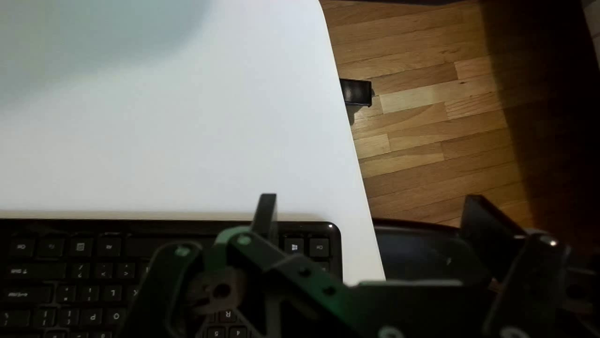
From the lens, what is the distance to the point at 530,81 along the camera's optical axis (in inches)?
45.42

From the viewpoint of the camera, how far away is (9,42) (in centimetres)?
32.8

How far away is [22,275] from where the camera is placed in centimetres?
29.7

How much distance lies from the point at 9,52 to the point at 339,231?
357 mm

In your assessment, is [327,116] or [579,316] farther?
[327,116]

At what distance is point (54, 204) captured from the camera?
12.55 inches

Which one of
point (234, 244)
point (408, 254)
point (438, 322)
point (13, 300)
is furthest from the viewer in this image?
point (408, 254)

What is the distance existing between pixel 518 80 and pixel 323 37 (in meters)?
1.065

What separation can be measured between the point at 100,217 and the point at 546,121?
1.315 metres

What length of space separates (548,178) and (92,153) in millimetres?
1293

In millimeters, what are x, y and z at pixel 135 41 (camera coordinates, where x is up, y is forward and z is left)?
(127, 341, 165)

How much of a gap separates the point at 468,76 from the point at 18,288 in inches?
48.14

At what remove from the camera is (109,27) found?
1.115 ft

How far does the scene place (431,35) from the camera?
1131 millimetres

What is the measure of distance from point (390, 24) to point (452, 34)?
0.696 feet

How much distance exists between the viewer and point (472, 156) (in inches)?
43.75

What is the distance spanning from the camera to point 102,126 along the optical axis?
0.330 m

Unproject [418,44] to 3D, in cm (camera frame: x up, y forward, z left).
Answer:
(41.0, 112.4, -38.2)

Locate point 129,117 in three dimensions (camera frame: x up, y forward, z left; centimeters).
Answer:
(5.1, 33.3, 16.7)

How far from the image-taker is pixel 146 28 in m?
0.344

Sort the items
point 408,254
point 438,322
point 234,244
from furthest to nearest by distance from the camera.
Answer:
point 408,254 > point 234,244 > point 438,322

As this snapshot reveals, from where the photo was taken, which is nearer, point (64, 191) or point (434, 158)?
point (64, 191)

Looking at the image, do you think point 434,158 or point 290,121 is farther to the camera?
point 434,158
